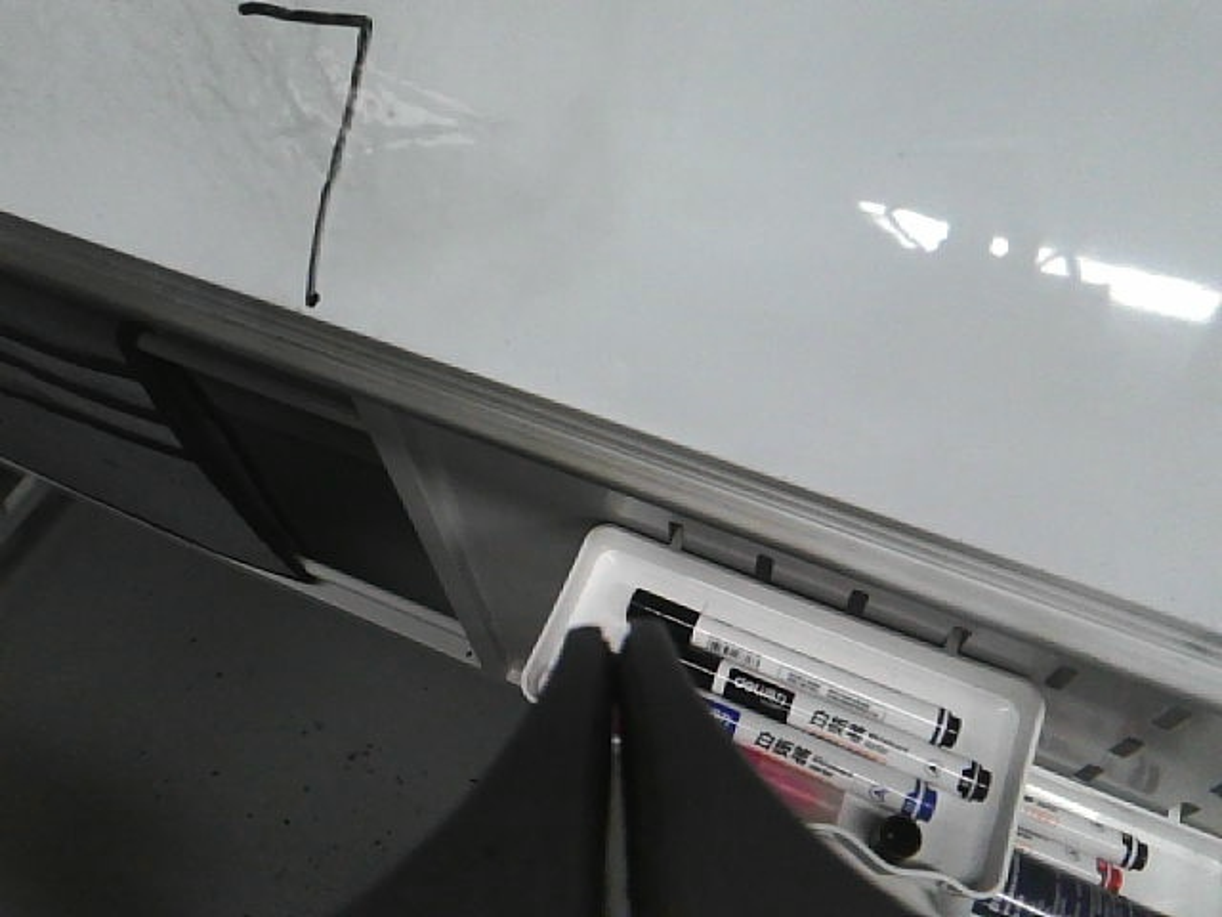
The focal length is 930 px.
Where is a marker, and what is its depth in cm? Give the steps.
Pixel: (875, 702)
Opposite edges: (630, 605), (957, 734)
Size in the image = sqrt((957 - 630)^2 + (734 - 605)^2) = 352 px
Actual size: about 14.2 cm
Distance from the camera = focal length * actual size / size in the image = 930 * 14.2 / 352 = 37.5 cm
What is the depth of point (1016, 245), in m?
0.227
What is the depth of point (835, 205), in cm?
24.0
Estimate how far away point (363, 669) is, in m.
1.112
